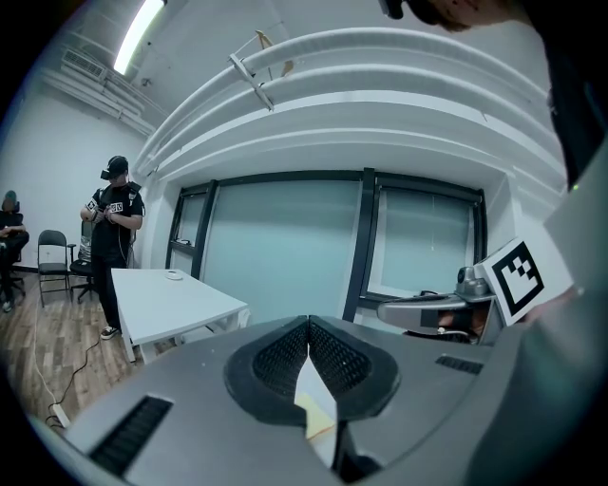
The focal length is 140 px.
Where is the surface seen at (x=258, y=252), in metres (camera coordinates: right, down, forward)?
(-0.405, 0.064, 1.193)

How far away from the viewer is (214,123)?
808mm

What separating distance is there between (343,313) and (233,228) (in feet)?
4.046

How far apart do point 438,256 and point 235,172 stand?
6.004ft

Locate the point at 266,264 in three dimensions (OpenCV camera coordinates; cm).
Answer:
(-32.8, 16.4, 115.6)

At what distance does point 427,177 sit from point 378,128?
1.559 feet

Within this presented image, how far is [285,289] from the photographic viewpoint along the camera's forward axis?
1078 mm

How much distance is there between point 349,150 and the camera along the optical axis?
0.756 m

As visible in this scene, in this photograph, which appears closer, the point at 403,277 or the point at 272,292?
the point at 403,277

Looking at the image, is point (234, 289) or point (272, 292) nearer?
point (272, 292)

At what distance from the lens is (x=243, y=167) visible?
1139mm

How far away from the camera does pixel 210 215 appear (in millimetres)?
1460

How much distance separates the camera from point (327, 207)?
1035 millimetres

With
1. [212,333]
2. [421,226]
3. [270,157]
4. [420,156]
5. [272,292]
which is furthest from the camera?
[212,333]

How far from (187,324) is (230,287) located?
0.885 meters

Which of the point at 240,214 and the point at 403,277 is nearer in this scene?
the point at 403,277

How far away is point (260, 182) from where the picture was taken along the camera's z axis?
127.1cm

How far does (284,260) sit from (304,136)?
900 mm

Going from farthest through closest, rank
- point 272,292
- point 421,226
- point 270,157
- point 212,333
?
point 212,333 → point 272,292 → point 270,157 → point 421,226

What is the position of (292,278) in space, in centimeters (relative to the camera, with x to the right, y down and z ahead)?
(-10.7, 25.9, 106.9)

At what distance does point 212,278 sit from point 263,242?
0.787 m

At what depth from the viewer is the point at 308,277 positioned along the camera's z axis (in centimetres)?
102.7

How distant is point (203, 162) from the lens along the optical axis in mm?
1194
